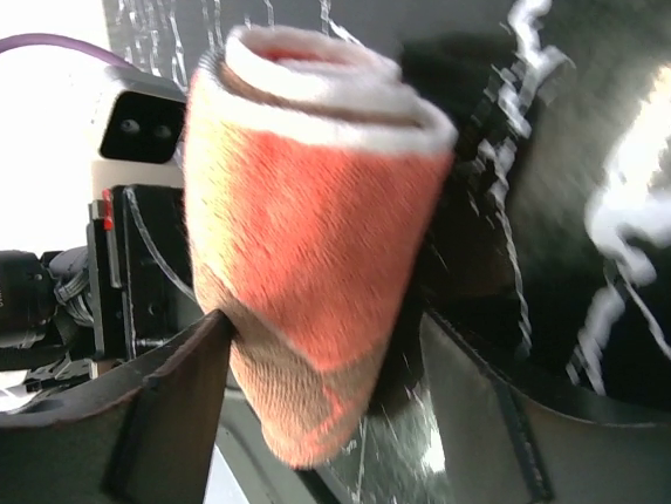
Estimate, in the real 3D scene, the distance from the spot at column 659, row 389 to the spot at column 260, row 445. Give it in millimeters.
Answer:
295
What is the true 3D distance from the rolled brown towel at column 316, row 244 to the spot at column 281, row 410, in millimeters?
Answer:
69
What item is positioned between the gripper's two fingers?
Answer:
A rolled-up towel
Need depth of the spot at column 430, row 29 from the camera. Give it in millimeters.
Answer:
125
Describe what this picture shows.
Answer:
A wrist-camera view shows a rolled coral-orange and tan towel between two dark gripper fingers, with a black surface with white veins behind it and robotic equipment on the left.
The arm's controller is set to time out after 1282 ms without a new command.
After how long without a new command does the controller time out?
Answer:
1282 ms
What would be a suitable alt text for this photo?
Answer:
A rolled orange and brown towel with a white edge sits between gripper fingers above a dark marbled surface.
